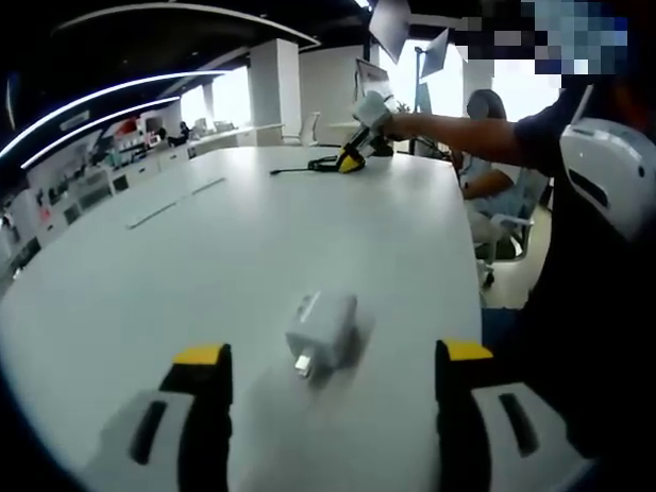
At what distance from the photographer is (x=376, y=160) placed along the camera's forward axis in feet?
2.05

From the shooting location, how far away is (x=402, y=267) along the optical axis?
22.6cm

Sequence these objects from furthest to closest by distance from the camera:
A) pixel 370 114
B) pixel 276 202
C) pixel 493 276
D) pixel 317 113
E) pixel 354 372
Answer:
pixel 317 113, pixel 493 276, pixel 370 114, pixel 276 202, pixel 354 372

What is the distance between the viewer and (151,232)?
0.32 meters

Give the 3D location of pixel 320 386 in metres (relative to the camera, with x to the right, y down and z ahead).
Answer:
(-0.005, 0.093, 0.128)

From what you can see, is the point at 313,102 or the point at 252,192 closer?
the point at 252,192

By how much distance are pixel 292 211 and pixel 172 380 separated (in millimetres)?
301

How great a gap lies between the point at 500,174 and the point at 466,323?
869 millimetres

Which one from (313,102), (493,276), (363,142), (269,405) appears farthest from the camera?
(313,102)

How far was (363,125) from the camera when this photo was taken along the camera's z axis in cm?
47.3

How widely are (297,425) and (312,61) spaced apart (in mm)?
5847

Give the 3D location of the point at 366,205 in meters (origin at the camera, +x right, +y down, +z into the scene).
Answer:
(0.061, -0.065, 0.354)

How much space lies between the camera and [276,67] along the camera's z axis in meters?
3.23

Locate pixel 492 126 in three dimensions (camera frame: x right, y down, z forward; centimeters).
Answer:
(33.7, -24.2, 31.8)

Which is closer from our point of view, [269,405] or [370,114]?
[269,405]

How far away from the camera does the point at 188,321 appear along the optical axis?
0.555 ft

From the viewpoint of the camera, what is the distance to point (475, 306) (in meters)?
0.17

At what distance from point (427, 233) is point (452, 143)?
263 mm

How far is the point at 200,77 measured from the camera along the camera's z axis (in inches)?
170.32

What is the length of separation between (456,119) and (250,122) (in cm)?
563.8

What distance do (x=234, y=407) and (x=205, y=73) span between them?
272.74 inches

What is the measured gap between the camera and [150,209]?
0.41 metres

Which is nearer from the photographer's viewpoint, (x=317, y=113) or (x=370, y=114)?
(x=370, y=114)
